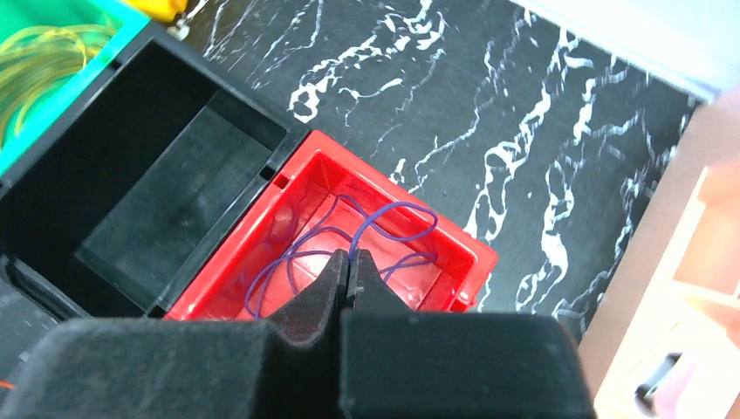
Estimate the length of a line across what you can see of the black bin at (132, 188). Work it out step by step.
Real size ≈ 17.7 cm
Edge pixels: (38, 301), (222, 69)
Size in pixels = √((222 - 38)² + (301 - 69)²) = 296 px
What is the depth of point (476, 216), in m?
0.279
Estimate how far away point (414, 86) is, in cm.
30.1
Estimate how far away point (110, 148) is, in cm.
23.8
